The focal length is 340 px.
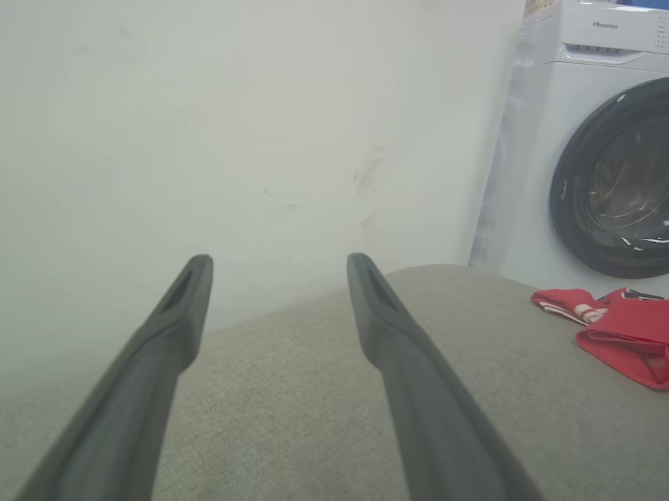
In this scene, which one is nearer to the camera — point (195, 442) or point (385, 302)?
point (385, 302)

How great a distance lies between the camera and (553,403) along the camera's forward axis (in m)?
0.27

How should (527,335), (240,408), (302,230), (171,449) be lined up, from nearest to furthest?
(171,449)
(240,408)
(527,335)
(302,230)

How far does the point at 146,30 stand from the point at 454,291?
19.06 inches

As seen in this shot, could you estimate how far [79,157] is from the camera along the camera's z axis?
346 mm

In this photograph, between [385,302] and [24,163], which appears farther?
[24,163]

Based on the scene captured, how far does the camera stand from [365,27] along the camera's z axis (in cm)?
57.0

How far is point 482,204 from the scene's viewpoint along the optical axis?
3.399ft

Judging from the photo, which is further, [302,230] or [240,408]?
[302,230]

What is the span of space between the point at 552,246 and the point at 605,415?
2.879 feet

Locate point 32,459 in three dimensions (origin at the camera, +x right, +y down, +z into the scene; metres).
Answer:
(-0.172, 0.121, 0.174)

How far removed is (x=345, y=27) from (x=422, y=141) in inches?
11.96

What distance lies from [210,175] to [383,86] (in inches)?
14.77

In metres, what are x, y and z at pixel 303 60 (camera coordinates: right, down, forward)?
(-0.047, -0.291, 0.511)

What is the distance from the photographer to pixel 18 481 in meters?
0.16

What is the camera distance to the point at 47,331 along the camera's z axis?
0.37 m

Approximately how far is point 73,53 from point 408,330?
43.7cm

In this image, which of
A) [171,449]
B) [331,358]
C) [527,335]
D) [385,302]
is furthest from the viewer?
[527,335]

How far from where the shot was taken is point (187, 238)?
0.46 m

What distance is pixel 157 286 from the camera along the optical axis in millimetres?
450

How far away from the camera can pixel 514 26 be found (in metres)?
0.87

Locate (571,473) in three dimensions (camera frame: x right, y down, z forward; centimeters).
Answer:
(13.6, 12.9, 21.0)

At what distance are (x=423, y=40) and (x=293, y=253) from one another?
1.599ft
